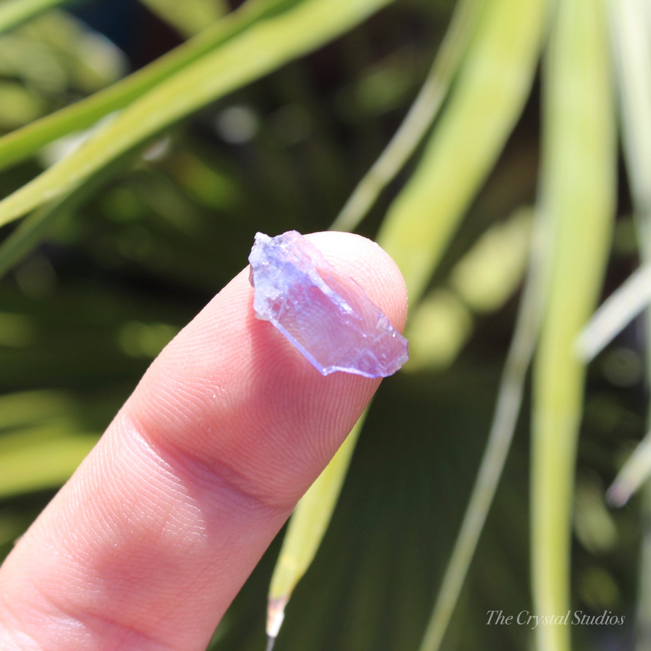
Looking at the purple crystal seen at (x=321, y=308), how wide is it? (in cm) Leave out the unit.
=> 0.7
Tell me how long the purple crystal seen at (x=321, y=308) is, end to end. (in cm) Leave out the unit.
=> 1.5
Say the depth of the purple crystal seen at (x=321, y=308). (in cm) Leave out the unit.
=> 7.7
